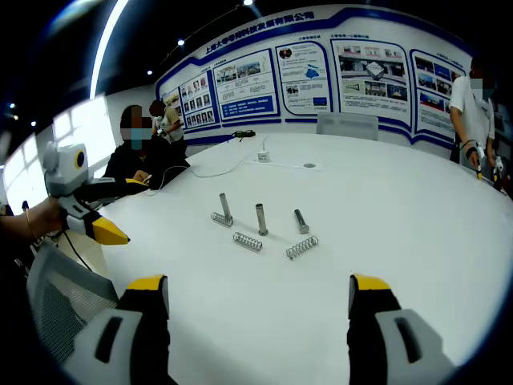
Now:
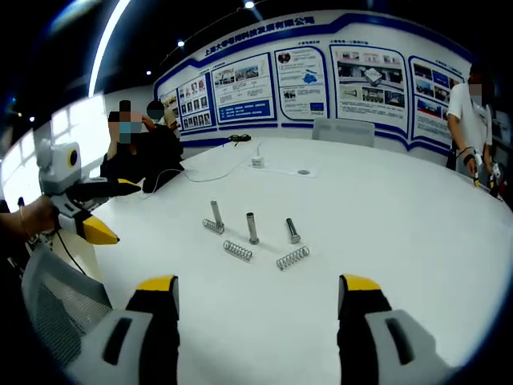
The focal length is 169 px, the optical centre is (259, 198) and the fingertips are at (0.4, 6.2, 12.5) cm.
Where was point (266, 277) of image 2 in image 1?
[275, 267]
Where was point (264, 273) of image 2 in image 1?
[273, 263]
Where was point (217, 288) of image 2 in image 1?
[227, 279]
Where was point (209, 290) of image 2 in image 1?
[219, 282]
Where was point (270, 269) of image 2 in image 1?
[280, 260]
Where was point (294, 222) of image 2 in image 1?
[302, 213]
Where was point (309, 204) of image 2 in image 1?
[315, 196]
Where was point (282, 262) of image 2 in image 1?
[292, 252]
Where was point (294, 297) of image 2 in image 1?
[304, 286]
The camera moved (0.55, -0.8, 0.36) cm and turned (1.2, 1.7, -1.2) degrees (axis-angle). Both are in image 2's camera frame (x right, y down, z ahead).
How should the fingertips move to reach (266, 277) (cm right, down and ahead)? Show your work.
Match in image 1: (275, 267)
Lens distortion: small
Without the rotation = (275, 267) rotated by (-1.2, -1.7, 1.2) degrees = (269, 271)
Disparity in y = 271 - 277 = -6 px, too small to triangulate
Estimated depth ≈ 21.8 cm
Right of the camera ≈ 1.0 cm
Down from the camera ≈ 11.0 cm
Offset = (right, down, depth) - fingertips = (1.0, 11.0, 21.8) - (0.4, 6.2, 12.5) = (0.6, 4.8, 9.3) cm
Would the fingertips close on that exact spot? no
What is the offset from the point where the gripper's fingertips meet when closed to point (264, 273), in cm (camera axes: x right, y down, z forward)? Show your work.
Match in image 1: (273, 263)
Lens distortion: small
Without the rotation = (273, 263) rotated by (-1.2, -1.7, 1.2) degrees = (267, 267)
Disparity in y = 267 - 273 = -6 px, too small to triangulate
Estimated depth ≈ 22.5 cm
Right of the camera ≈ 0.7 cm
Down from the camera ≈ 10.7 cm
Offset = (right, down, depth) - fingertips = (0.7, 10.7, 22.5) - (0.4, 6.2, 12.5) = (0.3, 4.5, 10.0) cm
Would the fingertips close on that exact spot? no
